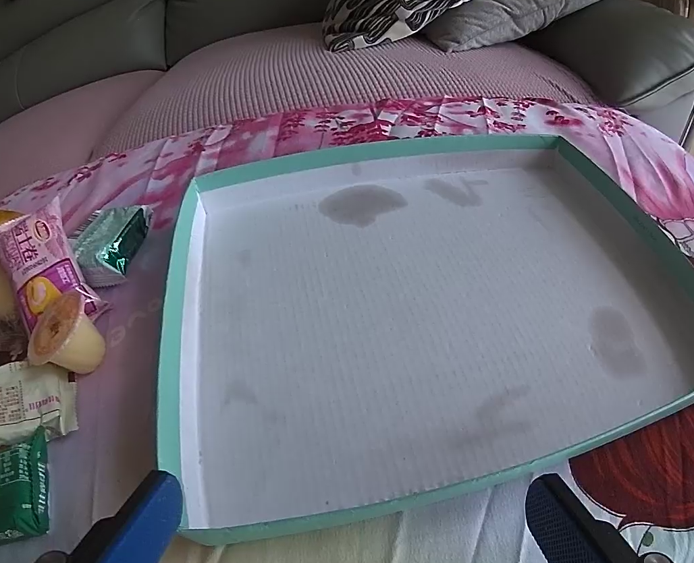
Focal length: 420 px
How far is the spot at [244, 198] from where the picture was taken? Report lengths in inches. 11.2 inches
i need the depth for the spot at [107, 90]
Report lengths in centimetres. 72.2 centimetres
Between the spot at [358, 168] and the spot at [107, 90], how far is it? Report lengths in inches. 29.9 inches
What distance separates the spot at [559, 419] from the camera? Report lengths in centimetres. 16.1 centimetres
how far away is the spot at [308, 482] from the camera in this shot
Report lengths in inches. 6.0 inches
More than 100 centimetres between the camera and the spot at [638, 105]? no
